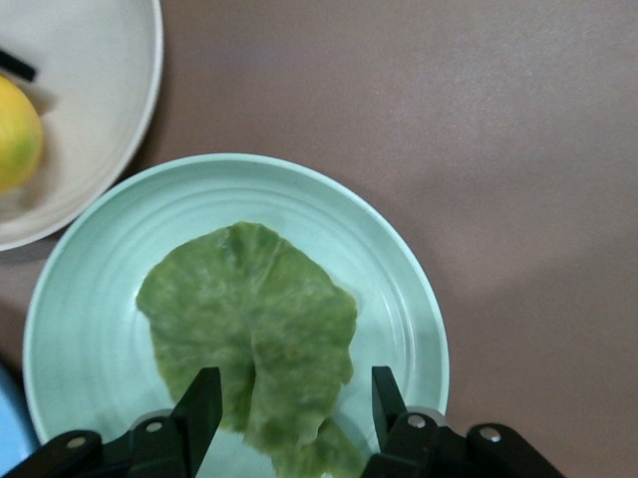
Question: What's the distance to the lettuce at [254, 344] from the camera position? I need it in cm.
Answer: 17.1 centimetres

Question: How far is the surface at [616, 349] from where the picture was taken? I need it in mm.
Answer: 183 millimetres

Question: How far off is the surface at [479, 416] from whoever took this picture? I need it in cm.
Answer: 18.9 centimetres

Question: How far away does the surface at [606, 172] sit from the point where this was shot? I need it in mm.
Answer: 178 millimetres

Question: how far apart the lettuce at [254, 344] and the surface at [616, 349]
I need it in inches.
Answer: 6.7 inches

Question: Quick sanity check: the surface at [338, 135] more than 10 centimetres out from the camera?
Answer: Yep

